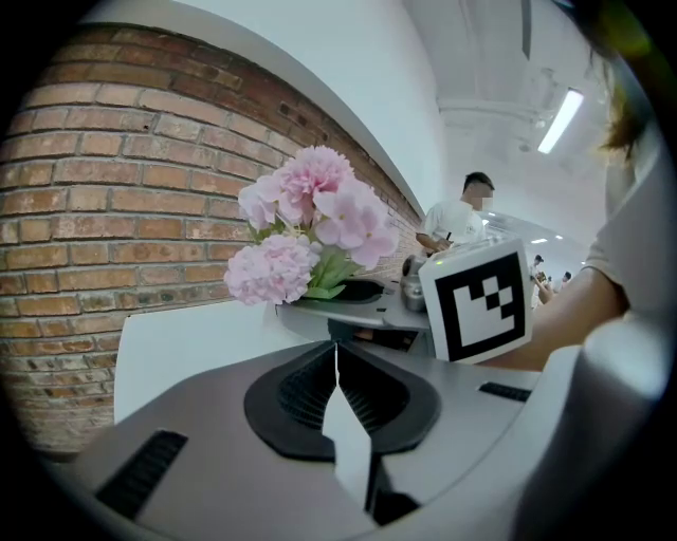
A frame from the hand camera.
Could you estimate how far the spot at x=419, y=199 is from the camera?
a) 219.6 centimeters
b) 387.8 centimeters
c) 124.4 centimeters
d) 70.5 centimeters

c)

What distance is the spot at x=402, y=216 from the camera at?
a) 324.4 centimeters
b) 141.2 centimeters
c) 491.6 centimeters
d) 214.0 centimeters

b)

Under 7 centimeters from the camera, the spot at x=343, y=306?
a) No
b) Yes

a)

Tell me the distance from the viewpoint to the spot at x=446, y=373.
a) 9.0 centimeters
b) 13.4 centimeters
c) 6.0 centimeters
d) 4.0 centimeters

c)

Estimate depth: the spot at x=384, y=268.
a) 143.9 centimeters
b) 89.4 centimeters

a)

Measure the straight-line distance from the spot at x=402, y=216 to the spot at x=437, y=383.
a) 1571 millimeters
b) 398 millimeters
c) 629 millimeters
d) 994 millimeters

a)

